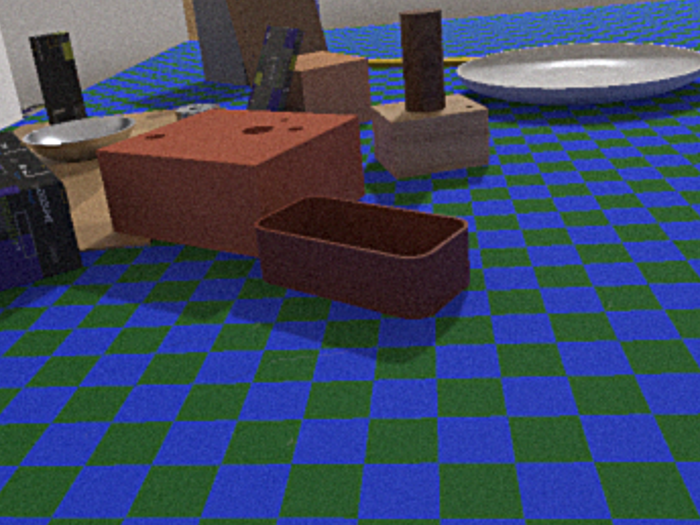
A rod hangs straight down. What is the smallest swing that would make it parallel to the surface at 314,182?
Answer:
0°
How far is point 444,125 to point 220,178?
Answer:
17.3 cm
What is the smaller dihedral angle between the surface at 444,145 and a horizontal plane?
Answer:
90°
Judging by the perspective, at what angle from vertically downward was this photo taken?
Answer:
66°
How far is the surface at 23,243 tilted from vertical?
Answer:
0°
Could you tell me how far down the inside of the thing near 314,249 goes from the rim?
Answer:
2.7 cm
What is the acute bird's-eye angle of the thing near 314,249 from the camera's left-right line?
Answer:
36°
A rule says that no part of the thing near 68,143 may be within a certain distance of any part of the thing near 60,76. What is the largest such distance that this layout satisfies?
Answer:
0.9 cm
